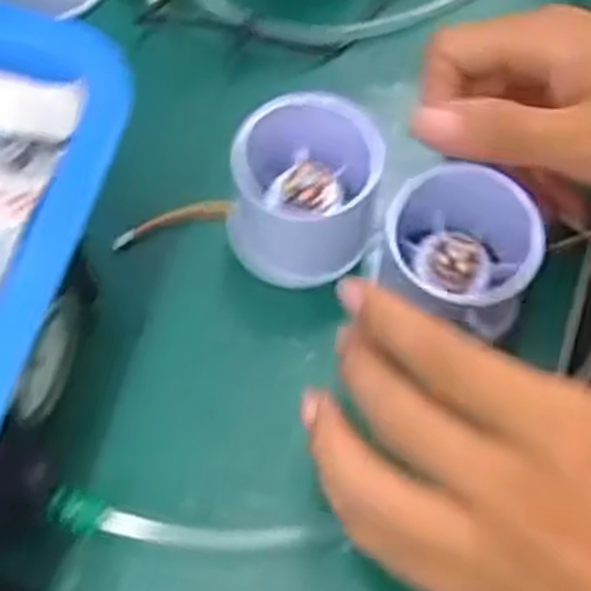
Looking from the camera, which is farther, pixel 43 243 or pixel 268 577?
pixel 268 577

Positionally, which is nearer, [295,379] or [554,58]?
[554,58]

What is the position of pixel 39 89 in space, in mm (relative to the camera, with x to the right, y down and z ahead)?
(-82, -66, 316)

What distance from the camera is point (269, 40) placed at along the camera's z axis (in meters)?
0.423

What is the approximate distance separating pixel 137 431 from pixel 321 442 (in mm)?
80

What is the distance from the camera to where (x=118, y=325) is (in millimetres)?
377

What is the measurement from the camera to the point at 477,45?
0.334 m

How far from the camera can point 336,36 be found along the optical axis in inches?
16.84

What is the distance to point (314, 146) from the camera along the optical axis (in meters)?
0.389

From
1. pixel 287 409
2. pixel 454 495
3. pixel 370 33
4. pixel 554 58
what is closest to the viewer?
pixel 454 495

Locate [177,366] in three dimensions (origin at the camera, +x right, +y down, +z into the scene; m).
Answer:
(-0.044, 0.026, 0.379)

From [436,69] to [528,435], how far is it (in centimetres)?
13.6

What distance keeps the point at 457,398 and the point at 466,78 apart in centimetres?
12.0

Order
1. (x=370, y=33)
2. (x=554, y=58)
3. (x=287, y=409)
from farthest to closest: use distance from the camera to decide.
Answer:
(x=370, y=33) > (x=287, y=409) > (x=554, y=58)

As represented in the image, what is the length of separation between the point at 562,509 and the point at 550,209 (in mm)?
137

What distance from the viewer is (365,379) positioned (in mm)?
312

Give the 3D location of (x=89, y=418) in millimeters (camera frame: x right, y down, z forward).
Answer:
(-73, 43, 361)

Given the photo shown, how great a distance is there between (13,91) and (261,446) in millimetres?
151

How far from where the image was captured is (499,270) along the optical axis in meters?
0.375

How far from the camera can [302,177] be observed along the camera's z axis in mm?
369

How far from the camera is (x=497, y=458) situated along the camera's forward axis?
0.921ft

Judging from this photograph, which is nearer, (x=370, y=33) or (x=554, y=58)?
(x=554, y=58)

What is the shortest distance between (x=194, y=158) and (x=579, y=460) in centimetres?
24.2
